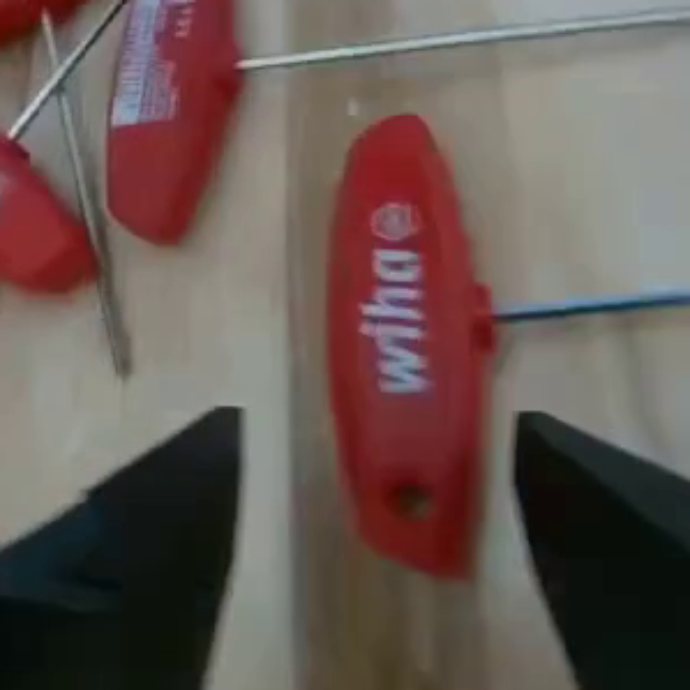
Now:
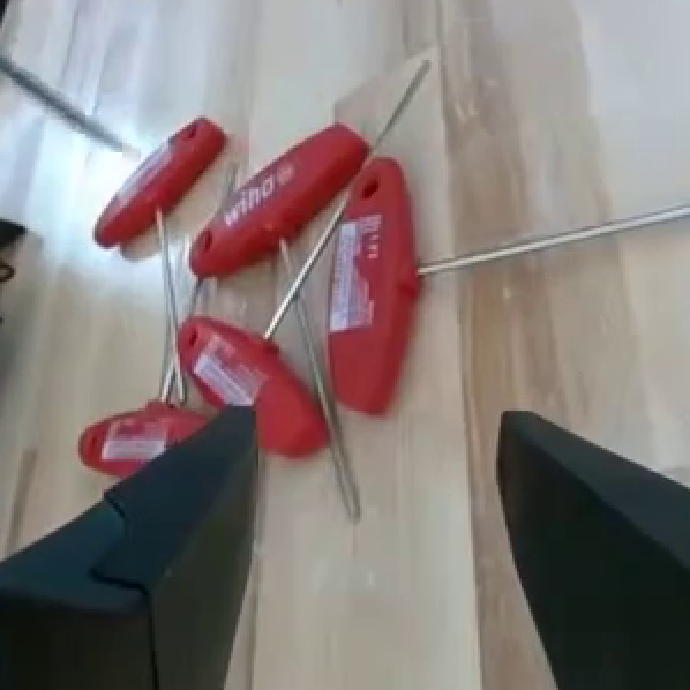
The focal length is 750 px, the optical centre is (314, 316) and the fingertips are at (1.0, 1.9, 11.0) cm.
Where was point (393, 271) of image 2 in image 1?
[207, 58]
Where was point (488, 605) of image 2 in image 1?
[309, 490]
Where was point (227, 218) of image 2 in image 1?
out of view
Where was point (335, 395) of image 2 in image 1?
[110, 213]
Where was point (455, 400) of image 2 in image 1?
[276, 231]
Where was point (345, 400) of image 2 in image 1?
[123, 220]
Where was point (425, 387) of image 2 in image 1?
[235, 212]
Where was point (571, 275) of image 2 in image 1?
[435, 88]
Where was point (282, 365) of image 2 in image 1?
[33, 173]
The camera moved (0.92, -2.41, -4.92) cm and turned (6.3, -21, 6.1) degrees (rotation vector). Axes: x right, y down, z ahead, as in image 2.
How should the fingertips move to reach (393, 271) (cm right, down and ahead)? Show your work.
In image 1: (207, 58)
Lens distortion: small
Corrected for the turn = (207, 58) rotated by (-6.3, 21, -6.1) degrees = (462, 144)
Disparity in y = 144 − 271 = -127 px
Pixels from centre = 144 − 316 = -172 px
Depth = (focal length × move down − pixels from centre × move ahead) / disparity = (750 × (-2.41) − (-172) × (-4.92)) / (-127) = (-1807.5 − 846.24) / (-127) = -2653.74 / (-127) = 20.9 cm
Right of the camera = (x − centre x) × depth / focal length = (393 − 314) × 20.9 / 750 = 2.2 cm
Down from the camera = (y − centre y) × depth / focal length = (271 − 316) × 20.9 / 750 = -1.3 cm
Offset = (right, down, depth) − fingertips = (2.2, -1.3, 20.9) − (1.0, 1.9, 11.0) = (1.2, -3.2, 9.9) cm
Would closing now pinch that exact spot? no
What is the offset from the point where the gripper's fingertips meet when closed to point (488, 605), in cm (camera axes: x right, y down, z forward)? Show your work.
In image 1: (309, 490)
Lens distortion: small
Corrected for the turn = (309, 490) rotated by (-6.3, 21, -6.1) degrees = (627, 581)
Disparity in x = 627 − 488 = 139 px
Pixels from centre = 627 − 314 = 313 px
Depth = (focal length × move right − pixels from centre × move ahead) / disparity = (750 × 0.92 − 313 × (-4.92)) / 139 = (690 − (-1539.96)) / 139 = 2229.96 / 139 = 16.0 cm
Right of the camera = (x − centre x) × depth / focal length = (488 − 314) × 16.0 / 750 = 3.7 cm
Down from the camera = (y − centre y) × depth / focal length = (605 − 316) × 16.0 / 750 = 6.2 cm
Offset = (right, down, depth) − fingertips = (3.7, 6.2, 16.0) − (1.0, 1.9, 11.0) = (2.7, 4.3, 5.0) cm
Would closing now pinch that exact spot? no
